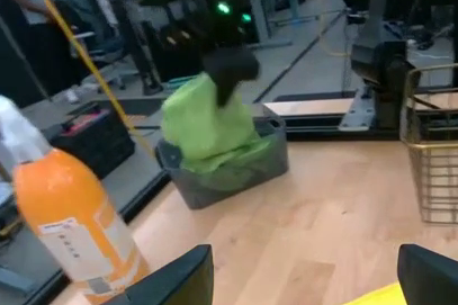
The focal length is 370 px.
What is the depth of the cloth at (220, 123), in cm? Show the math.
Physical span ≈ 11.5 cm
Opposite edges: (181, 151), (245, 107)
Span in pixels = √((245 - 181)² + (151 - 107)²) = 78 px
Distance = focal length × physical span / span in pixels = 370 × 11.5 / 78 = 54.6 cm
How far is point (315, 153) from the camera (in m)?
0.636
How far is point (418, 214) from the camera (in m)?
0.458
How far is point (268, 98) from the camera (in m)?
3.340
